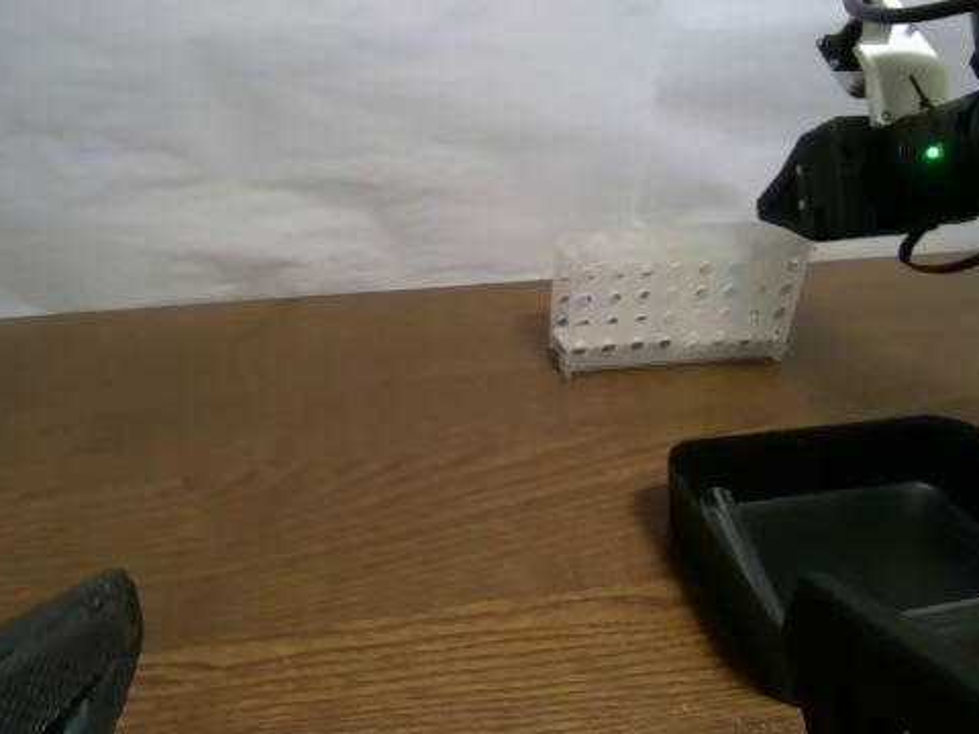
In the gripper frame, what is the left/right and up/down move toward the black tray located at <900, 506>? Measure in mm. right: 241 millimetres, then down: 157 millimetres
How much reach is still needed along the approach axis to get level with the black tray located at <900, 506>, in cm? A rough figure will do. about 23 centimetres
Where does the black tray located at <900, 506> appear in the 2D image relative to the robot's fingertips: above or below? above
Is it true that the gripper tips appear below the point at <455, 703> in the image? no
